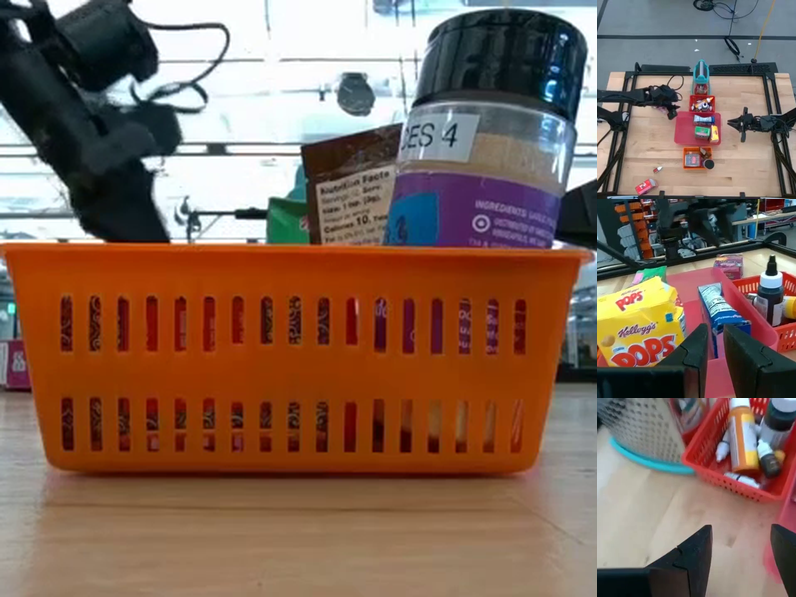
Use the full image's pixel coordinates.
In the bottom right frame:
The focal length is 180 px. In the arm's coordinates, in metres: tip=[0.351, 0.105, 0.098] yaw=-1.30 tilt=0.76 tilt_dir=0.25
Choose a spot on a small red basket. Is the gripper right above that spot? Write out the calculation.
Small red basket: pixel (733, 481)
Where the gripper would land: (731, 552)
Gap right in the picture ≈ 0.001 m
Gap up in the picture ≈ 0.063 m
Picture right, in the arm's axes = (cos(yaw), sin(yaw)) = (cos(-1.30), sin(-1.30)) = (0.267, -0.964)
Picture up, in the arm's axes = (-sin(yaw), cos(yaw)) = (0.964, 0.267)
Move = gap right * picture right + gap up * picture up = 0.001 * (0.267, -0.964) + 0.063 * (0.964, 0.267) = (0.061, 0.016) m
Target = tip + move = (0.351, 0.105) + (0.061, 0.016) = (0.412, 0.121) m
Distance to move = sqrt(0.061^2 + 0.016^2) = 0.063 m
Lined up (within 0.02 m)? 0.063 >= 0.02, so no
